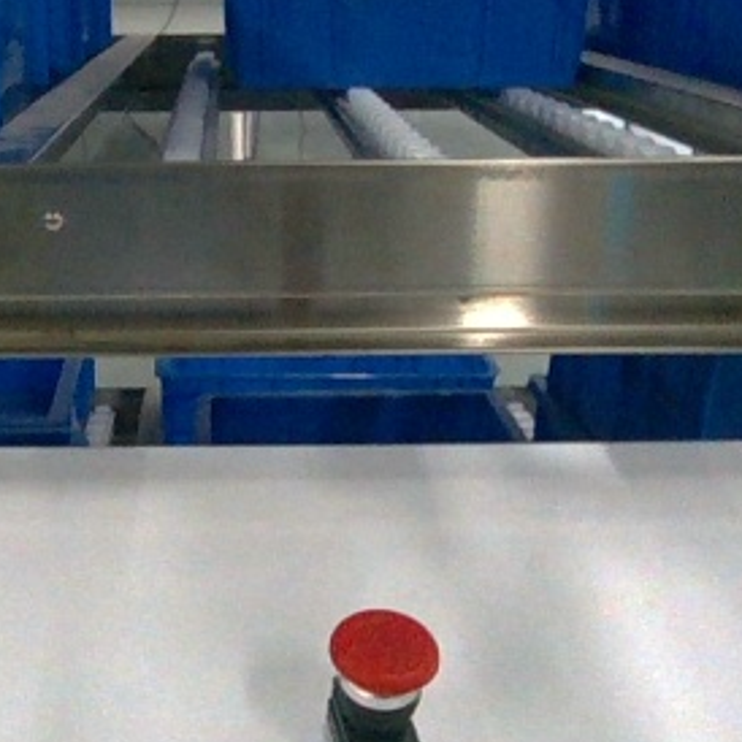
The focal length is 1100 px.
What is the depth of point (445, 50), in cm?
99.0
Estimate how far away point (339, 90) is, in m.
1.01
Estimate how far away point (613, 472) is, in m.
0.60
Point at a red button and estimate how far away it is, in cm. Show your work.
Location: (383, 651)
Endpoints: (331, 652), (437, 652)
Span in pixels = 437 − 331 = 106 px
Actual span ≈ 3.7 cm
Depth = focal length × actual span / span in pixels = 1100 × 3.7 / 106 = 38.4 cm
